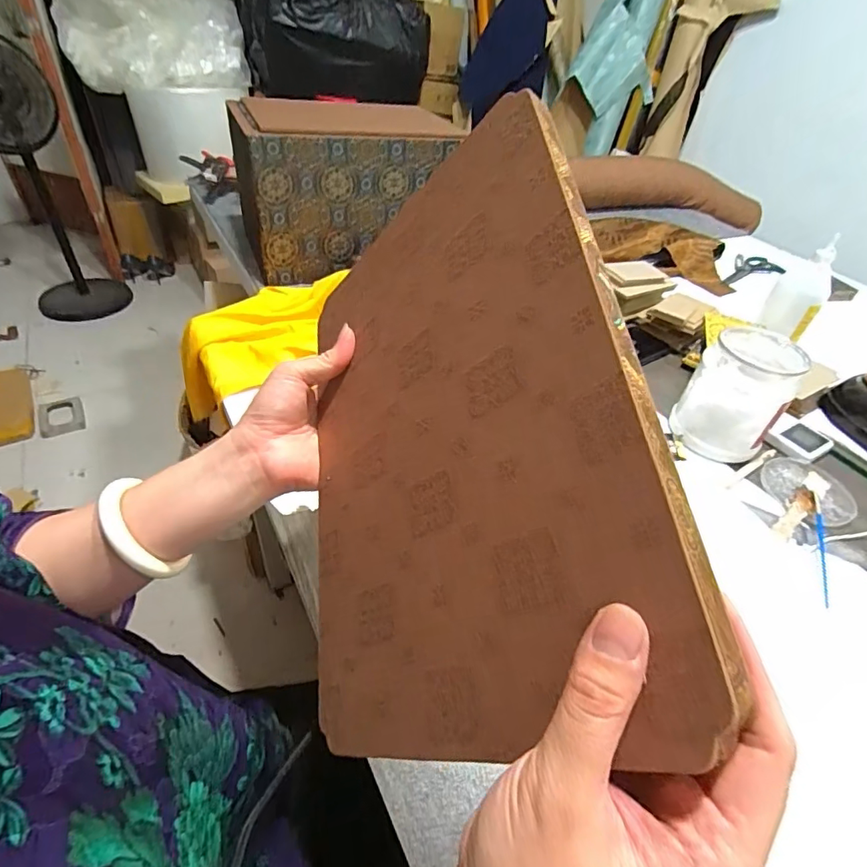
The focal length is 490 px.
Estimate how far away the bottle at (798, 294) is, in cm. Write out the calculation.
Endpoints: (839, 234), (768, 330)
True span ~ 19.9 cm
Span in pixels = sqrt((839 - 768)**2 + (330 - 234)**2) = 119 px
Depth = focal length * true span / span in pixels = 490 * 19.9 / 119 = 81.9 cm
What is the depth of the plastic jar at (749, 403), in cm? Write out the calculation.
Endpoints: (774, 332), (704, 458)
True span ~ 19.0 cm
Span in pixels = sqrt((774 - 704)**2 + (458 - 332)**2) = 144 px
Depth = focal length * true span / span in pixels = 490 * 19.0 / 144 = 64.7 cm
